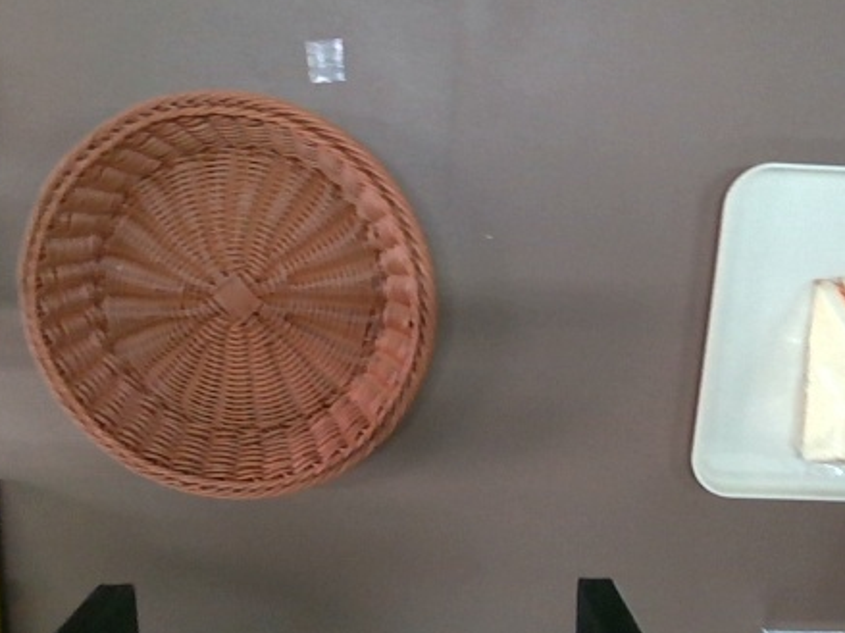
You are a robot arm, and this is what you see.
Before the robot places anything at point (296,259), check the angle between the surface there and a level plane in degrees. 1
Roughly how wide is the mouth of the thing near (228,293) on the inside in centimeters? 27
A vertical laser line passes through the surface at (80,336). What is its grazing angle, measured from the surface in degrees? 33
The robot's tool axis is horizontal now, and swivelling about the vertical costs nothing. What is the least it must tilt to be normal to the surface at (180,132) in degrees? 32
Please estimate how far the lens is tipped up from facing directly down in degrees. 12
